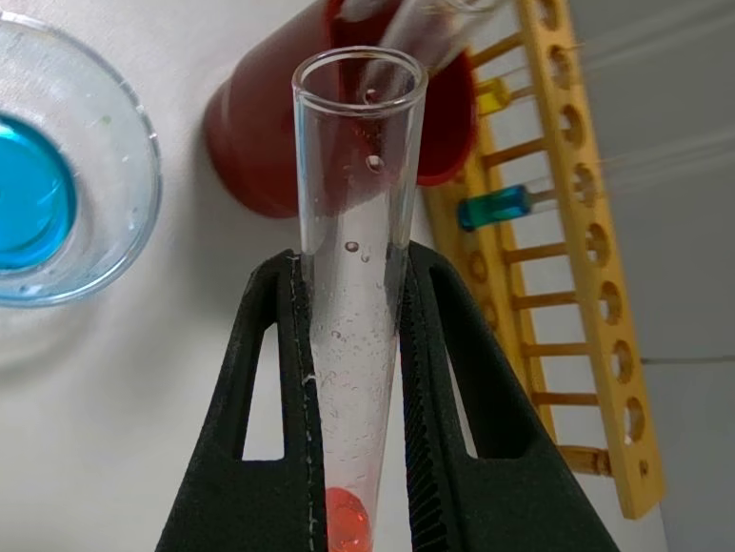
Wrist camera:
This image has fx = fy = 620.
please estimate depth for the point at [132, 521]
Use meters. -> 0.220 m from the camera.
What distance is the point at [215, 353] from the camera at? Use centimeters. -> It's about 25.7 cm away.
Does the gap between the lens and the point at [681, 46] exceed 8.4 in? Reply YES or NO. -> YES
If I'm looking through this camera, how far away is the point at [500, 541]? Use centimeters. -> Its depth is about 10.1 cm.
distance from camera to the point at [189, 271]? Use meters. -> Looks like 0.253 m.
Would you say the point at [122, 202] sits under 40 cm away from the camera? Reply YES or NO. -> YES
